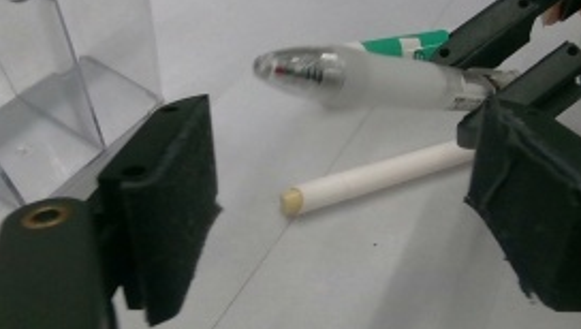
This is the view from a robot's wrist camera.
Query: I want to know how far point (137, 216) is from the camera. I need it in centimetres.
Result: 7.6cm or so.
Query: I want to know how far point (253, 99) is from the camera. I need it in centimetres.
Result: 24.6cm or so.
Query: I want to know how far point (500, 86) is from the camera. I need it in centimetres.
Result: 14.3cm or so.
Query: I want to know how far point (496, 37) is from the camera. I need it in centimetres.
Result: 14.0cm or so.
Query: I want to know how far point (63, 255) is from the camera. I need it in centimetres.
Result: 6.5cm or so.
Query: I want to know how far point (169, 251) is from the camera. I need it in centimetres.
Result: 8.2cm or so.
